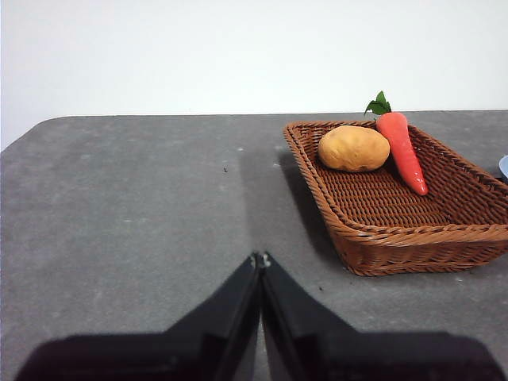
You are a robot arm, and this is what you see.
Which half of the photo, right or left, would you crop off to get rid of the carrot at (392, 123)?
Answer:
Right
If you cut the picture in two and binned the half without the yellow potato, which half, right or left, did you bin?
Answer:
Left
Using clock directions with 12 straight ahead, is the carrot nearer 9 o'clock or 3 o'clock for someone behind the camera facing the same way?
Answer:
3 o'clock
